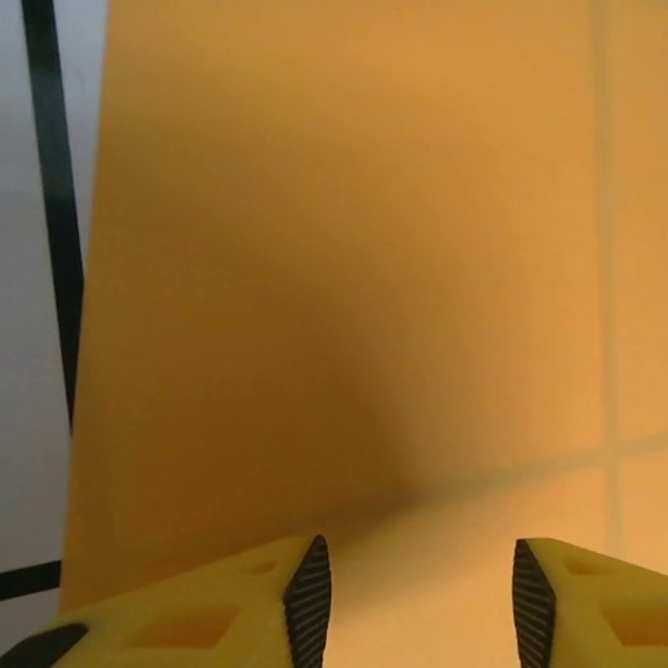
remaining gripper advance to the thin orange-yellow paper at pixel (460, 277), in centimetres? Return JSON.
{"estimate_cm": 3.5}
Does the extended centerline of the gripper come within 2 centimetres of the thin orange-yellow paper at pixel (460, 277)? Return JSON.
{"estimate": false}
